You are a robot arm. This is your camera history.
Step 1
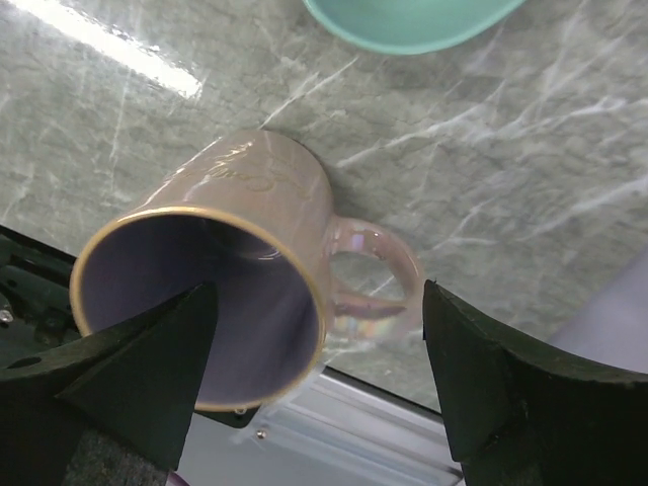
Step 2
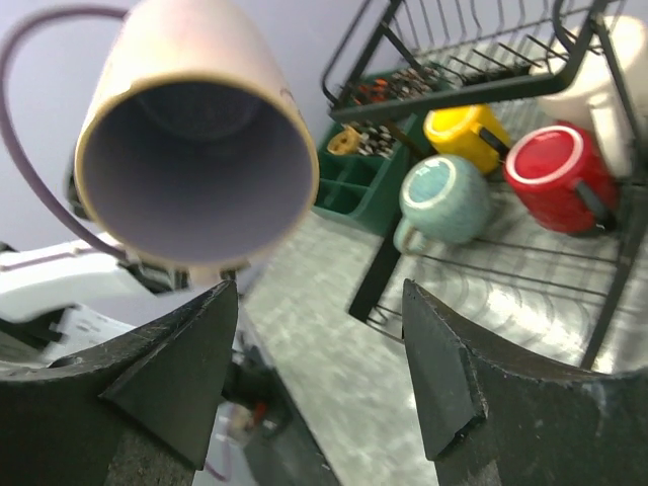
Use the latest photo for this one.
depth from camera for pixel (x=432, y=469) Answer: 10.4 cm, roughly.
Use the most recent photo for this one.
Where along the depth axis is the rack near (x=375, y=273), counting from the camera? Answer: About 56.5 cm from the camera.
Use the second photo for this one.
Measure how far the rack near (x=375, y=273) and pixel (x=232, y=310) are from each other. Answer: roughly 43.7 cm
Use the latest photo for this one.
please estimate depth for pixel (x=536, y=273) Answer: It's 45.9 cm away.
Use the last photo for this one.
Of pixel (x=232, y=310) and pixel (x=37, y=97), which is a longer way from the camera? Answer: Pixel (x=37, y=97) is farther.
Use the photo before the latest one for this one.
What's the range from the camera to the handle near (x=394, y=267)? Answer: Around 20.3 cm.
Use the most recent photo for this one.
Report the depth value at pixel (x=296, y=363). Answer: Pixel (x=296, y=363) sits about 68.1 cm away.
